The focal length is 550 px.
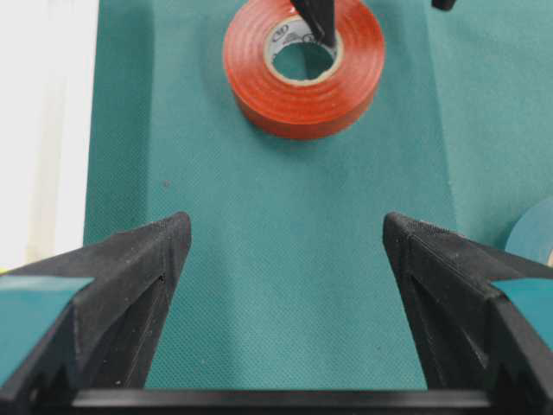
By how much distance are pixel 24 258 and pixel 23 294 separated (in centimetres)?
16.3

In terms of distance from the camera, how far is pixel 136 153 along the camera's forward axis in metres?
0.261

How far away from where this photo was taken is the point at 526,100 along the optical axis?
0.259m

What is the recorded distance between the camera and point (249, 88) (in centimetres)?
24.6

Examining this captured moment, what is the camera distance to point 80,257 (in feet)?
0.397

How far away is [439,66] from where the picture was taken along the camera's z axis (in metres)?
0.266

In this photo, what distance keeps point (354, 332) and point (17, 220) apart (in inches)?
6.32

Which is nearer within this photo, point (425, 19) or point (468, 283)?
point (468, 283)

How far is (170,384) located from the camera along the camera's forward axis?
0.749 feet

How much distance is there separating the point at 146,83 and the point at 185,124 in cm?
3.1

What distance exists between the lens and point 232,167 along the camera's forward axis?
0.256 meters

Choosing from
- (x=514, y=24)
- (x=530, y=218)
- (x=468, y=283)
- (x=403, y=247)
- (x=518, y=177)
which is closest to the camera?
(x=468, y=283)

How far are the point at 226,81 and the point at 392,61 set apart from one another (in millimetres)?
82

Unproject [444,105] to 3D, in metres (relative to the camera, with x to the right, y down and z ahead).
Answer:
(0.084, -0.047, 0.260)

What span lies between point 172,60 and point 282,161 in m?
0.078

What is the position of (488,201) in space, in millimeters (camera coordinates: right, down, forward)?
(98, -1, 245)

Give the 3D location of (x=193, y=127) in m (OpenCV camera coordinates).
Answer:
(-0.036, -0.037, 0.263)

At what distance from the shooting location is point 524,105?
258 mm

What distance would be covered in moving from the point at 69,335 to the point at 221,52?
203 millimetres

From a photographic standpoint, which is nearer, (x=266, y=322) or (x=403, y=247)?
(x=403, y=247)

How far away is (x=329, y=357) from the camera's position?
22.9 centimetres

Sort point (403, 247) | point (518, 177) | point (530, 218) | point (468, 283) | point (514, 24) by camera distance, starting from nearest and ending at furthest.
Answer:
point (468, 283) → point (403, 247) → point (530, 218) → point (518, 177) → point (514, 24)

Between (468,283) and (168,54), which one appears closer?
(468,283)
